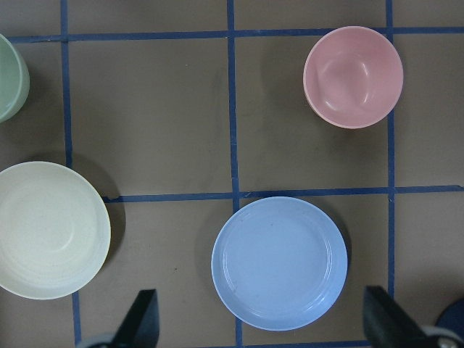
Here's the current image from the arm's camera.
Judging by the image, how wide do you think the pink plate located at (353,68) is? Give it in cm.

13.7

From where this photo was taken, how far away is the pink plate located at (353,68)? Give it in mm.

496

